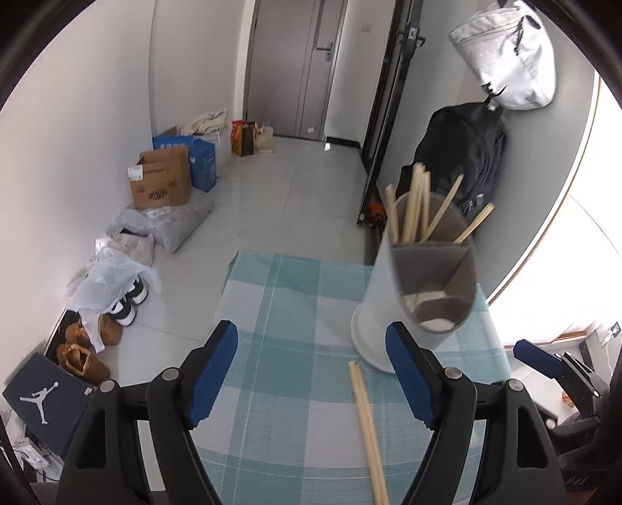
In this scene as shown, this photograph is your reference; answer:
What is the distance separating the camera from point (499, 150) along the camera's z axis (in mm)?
365

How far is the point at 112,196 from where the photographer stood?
743 millimetres

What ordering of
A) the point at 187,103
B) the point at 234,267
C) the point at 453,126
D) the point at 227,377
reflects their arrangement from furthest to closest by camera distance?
the point at 187,103, the point at 453,126, the point at 234,267, the point at 227,377

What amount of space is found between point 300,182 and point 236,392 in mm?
1429

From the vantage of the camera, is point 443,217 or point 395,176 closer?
point 443,217

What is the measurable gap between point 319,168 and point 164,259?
1.291m

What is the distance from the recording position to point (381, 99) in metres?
1.723

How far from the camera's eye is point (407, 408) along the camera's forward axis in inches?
8.49

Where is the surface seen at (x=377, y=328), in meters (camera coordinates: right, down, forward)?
(0.065, 0.074, 0.221)

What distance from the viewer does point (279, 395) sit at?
21.5 centimetres

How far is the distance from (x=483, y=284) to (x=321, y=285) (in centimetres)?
40.1

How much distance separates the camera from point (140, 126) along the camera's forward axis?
803 millimetres

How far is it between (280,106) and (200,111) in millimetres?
969

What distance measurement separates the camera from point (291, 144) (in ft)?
6.890

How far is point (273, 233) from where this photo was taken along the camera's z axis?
3.530ft

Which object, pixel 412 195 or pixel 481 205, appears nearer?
pixel 412 195

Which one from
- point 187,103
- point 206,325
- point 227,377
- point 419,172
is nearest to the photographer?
point 419,172

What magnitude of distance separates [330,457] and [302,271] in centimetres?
25.1

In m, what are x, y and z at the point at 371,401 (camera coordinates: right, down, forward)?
(0.066, 0.163, 0.221)

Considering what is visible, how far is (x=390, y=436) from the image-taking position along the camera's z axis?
0.620ft

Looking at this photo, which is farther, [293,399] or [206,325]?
[206,325]

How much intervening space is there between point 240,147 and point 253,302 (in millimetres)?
1717

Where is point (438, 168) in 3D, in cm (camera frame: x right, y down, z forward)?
(28.4, -19.0, 46.0)
